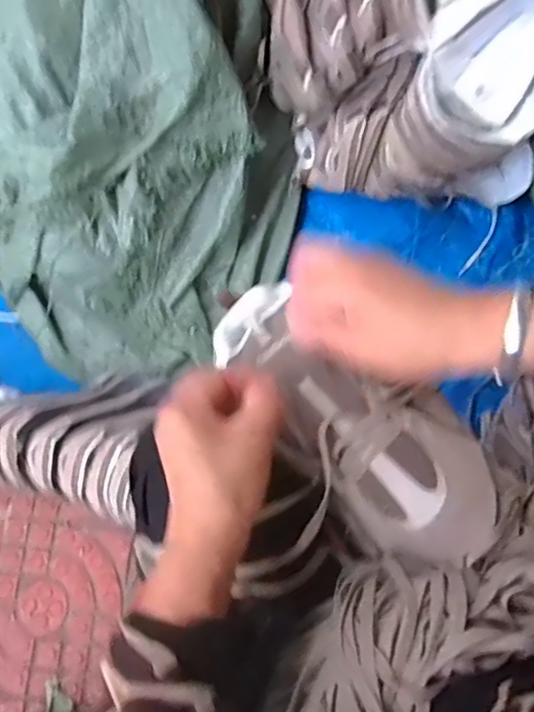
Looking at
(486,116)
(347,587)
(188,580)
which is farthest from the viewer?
(486,116)

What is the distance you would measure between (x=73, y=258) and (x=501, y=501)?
2.310ft

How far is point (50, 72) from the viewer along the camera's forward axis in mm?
786

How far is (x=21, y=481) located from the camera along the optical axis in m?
0.807

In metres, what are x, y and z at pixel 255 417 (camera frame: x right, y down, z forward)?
(-0.007, 0.037, 0.347)

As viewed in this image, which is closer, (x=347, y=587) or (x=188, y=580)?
(x=188, y=580)

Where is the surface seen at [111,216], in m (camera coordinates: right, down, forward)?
(-0.234, -0.209, 0.869)

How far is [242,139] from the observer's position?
86.4cm

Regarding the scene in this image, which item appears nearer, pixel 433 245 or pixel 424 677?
pixel 424 677

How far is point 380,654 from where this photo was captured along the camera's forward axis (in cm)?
33.7

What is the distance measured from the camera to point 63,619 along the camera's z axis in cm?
87.6

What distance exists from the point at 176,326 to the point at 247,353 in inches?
18.67

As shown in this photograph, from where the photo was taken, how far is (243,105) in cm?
83.3

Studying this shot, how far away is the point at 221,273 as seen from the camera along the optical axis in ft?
3.135

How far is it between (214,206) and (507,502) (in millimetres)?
662

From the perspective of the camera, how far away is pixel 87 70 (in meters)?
0.783

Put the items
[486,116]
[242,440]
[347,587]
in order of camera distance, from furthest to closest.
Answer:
1. [486,116]
2. [347,587]
3. [242,440]

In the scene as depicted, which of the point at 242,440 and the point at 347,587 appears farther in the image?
the point at 347,587

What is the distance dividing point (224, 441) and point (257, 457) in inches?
0.85

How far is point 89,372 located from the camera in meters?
0.976

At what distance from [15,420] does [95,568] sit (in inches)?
10.88

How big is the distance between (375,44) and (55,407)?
684 mm

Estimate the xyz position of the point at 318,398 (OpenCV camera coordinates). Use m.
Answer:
(0.037, 0.030, 0.414)
